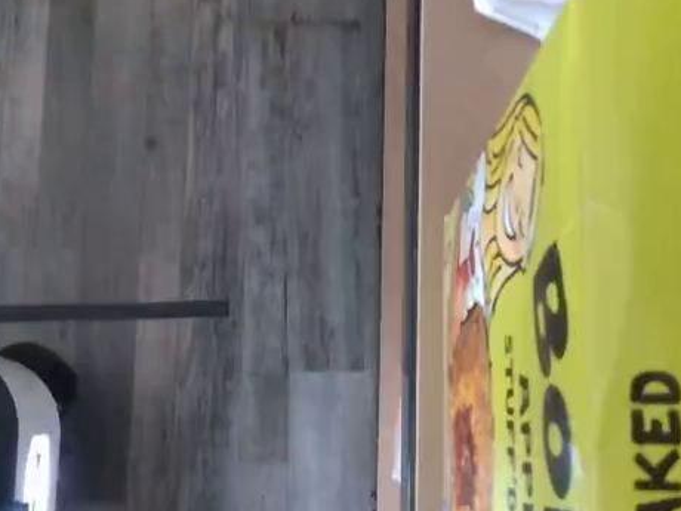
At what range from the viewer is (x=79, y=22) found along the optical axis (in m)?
1.096

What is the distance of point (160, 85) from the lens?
1.076 m

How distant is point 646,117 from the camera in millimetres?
135

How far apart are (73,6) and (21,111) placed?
0.142m

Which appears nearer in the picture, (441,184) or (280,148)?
(441,184)

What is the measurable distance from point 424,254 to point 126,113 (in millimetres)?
845

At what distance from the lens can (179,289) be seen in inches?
40.15

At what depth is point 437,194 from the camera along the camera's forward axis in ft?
0.958

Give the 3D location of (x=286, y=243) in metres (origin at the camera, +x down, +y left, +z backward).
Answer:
(-0.014, 0.062, -1.029)

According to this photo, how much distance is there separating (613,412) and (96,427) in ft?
3.044

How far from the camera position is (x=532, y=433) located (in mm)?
159

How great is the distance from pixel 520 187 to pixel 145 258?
89.2 cm

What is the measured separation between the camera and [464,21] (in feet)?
1.004

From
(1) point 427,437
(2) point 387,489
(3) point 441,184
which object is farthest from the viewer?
(2) point 387,489

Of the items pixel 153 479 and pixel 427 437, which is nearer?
pixel 427 437

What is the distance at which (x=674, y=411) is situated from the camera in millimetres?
125

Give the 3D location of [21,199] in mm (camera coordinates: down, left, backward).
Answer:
(-63, 363, -1047)

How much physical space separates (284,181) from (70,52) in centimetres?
29.8

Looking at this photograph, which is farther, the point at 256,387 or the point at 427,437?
the point at 256,387

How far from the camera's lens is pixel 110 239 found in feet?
3.394

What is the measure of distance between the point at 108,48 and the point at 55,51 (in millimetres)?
62

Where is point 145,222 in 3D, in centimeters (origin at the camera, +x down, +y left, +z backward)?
(-3.7, 22.2, -103.8)

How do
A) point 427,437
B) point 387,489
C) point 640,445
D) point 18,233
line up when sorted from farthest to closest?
point 18,233
point 387,489
point 427,437
point 640,445
